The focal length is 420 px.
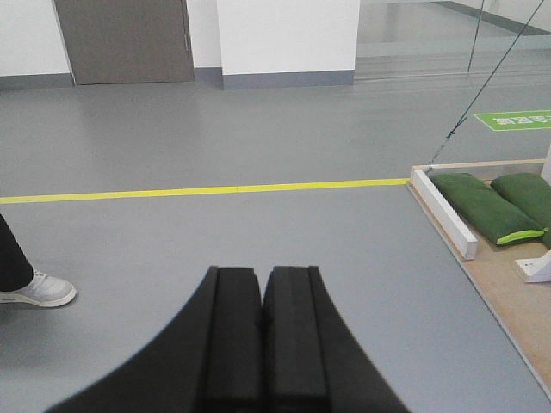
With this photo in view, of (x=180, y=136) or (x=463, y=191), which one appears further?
(x=180, y=136)

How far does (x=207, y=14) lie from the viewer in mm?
3069

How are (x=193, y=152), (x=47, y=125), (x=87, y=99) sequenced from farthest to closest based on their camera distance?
(x=87, y=99)
(x=47, y=125)
(x=193, y=152)

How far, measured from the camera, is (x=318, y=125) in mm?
2482

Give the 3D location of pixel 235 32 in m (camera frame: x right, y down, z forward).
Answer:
(-0.205, -1.055, 2.912)

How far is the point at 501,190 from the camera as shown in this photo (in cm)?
170.8

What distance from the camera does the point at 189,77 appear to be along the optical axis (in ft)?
10.799

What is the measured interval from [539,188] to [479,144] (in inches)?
25.63

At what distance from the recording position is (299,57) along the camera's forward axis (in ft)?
9.861

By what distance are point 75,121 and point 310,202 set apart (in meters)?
1.702

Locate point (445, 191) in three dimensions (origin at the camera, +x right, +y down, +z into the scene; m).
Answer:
(0.708, 0.015, 1.695)

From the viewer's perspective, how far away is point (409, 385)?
1.059 metres

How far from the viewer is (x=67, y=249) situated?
1.571 metres

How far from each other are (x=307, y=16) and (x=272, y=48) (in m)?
0.311

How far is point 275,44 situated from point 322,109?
0.640 m

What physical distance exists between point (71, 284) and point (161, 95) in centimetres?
194.6

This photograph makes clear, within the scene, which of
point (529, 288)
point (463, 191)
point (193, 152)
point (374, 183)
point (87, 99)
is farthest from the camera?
point (87, 99)

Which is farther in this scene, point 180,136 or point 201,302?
point 180,136

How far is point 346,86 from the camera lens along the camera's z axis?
3.058 meters

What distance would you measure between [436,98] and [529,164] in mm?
1079

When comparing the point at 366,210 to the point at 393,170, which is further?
the point at 393,170

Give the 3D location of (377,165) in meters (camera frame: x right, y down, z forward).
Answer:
(0.531, -0.105, 2.036)

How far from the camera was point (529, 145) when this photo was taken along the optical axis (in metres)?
2.181
